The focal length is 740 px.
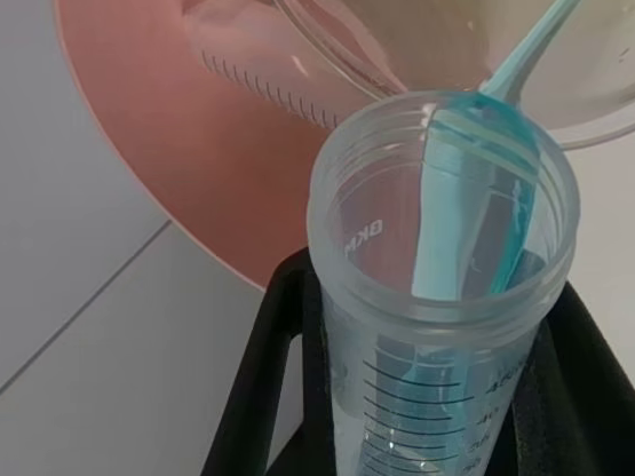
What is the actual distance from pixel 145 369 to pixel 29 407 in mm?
96

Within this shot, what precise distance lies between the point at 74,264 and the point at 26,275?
0.031m

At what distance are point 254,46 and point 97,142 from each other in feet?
0.504

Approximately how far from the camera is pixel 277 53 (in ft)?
0.786

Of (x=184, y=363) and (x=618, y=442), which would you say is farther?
(x=184, y=363)

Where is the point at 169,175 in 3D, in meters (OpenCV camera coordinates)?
(-0.055, -0.023, 0.285)

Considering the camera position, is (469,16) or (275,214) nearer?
(469,16)

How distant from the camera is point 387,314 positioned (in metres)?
0.096

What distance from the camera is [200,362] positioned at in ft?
1.789

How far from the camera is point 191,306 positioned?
505 millimetres

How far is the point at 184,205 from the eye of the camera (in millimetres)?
287

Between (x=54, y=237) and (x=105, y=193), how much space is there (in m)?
0.036

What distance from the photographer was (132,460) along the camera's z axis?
1.690 feet

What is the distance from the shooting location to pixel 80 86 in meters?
0.257

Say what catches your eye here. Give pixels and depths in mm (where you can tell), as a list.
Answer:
- blue test tube [436,349]: 98 mm
- clear graduated tube [270,61]

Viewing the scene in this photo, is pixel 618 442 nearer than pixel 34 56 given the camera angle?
Yes

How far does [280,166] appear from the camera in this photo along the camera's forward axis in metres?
0.295

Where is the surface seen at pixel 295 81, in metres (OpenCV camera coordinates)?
(-0.006, -0.049, 0.237)
